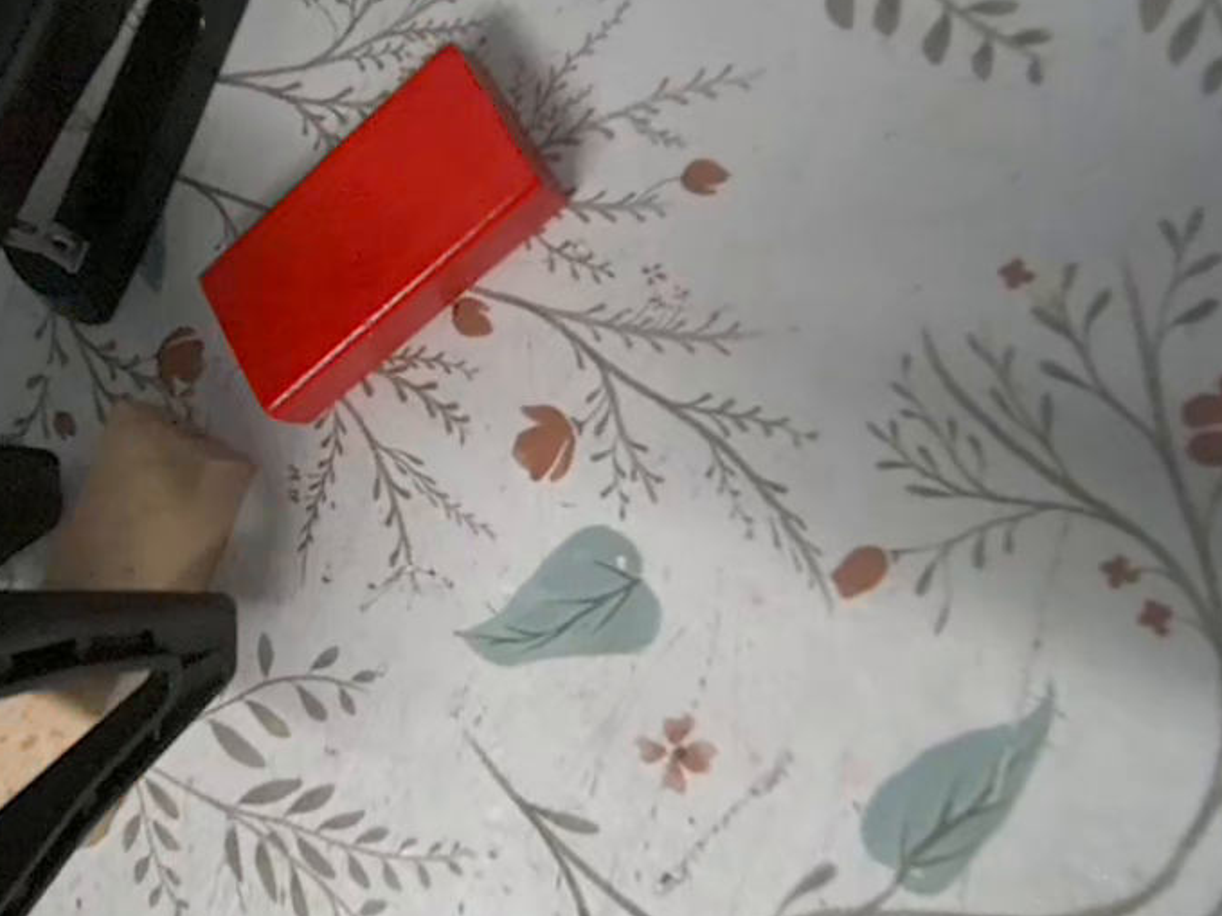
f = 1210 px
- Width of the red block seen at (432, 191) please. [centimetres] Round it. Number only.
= 3
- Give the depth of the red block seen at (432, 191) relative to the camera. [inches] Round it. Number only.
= 8
